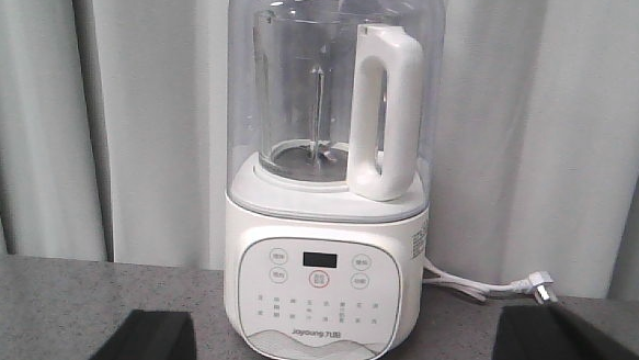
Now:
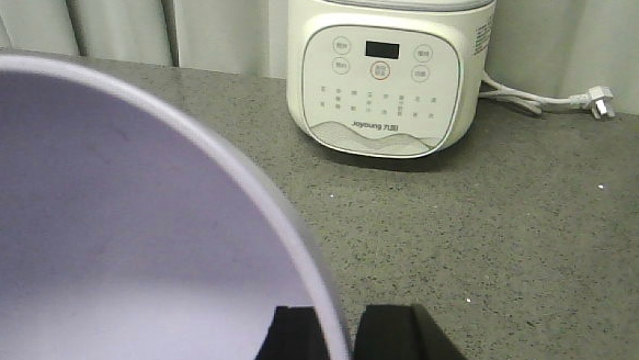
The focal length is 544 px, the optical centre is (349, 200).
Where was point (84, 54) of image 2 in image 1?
[12, 249]
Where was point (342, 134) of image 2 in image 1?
[282, 343]
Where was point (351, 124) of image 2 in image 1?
[291, 332]
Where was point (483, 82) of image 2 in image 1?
[426, 269]
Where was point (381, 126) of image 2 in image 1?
[323, 333]
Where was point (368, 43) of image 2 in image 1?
[306, 254]
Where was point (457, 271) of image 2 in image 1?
out of view
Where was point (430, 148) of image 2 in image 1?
[375, 354]
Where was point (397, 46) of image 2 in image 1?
[335, 256]
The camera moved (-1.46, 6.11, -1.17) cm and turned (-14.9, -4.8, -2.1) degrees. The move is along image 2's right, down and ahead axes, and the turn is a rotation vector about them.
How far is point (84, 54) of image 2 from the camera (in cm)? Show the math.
In image 1: (12, 249)
Lens distortion: small
Corrected for the turn = (12, 249) rotated by (14.9, 4.8, 2.1) degrees = (69, 96)
Parallax in y = 96 - 54 = 42 px
Pixels from centre = 96 - 200 = -104 px
Depth = (focal length * move down - pixels from centre * move ahead) / parallax = (544 * 6.11 - (-104) * (-1.17)) / 42 = (3323.84 - 121.68) / 42 = 3202.16 / 42 = 76.2 cm
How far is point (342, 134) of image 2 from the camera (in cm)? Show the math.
In image 1: (282, 343)
Lens distortion: small
Corrected for the turn = (282, 343) rotated by (14.9, 4.8, 2.1) degrees = (327, 196)
Parallax in y = 196 - 134 = 62 px
Pixels from centre = 196 - 200 = -4 px
Depth = (focal length * move down - pixels from centre * move ahead) / parallax = (544 * 6.11 - (-4) * (-1.17)) / 62 = (3323.84 - 4.68) / 62 = 3319.16 / 62 = 53.5 cm
